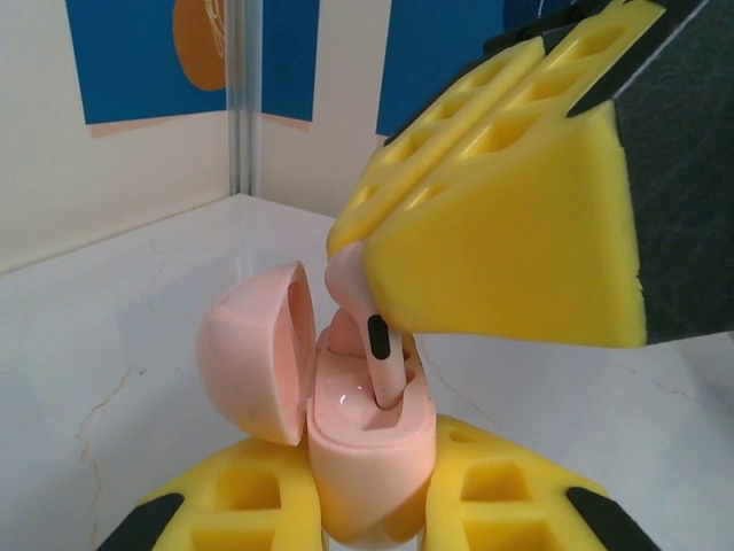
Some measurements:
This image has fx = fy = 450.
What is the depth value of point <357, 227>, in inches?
3.2
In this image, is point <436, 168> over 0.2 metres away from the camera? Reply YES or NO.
NO
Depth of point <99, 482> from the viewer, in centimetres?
25.9
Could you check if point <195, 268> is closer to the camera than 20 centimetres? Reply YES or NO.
NO
